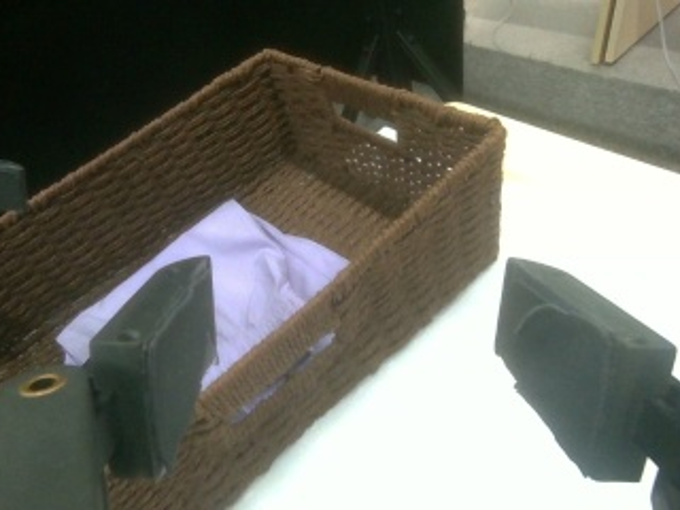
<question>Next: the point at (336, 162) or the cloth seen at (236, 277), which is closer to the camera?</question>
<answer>cloth seen at (236, 277)</answer>
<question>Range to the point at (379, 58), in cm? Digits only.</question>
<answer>145.1</answer>
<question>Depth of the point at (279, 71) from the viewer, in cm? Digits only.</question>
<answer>42.7</answer>
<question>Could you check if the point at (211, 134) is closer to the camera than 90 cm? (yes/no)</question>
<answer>yes</answer>
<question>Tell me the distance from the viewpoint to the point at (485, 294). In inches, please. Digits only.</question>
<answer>13.8</answer>
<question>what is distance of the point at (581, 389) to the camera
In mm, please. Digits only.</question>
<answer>74</answer>
